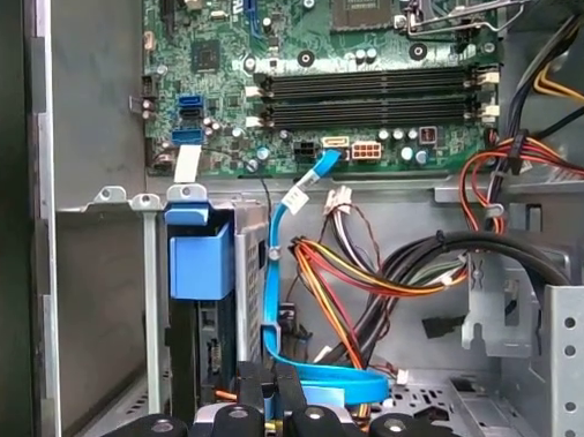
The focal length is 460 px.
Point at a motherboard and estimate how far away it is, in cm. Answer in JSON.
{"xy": [298, 38], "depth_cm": 31.9}
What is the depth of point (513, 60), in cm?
30.2
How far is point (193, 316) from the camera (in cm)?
19.4
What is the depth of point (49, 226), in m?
0.192
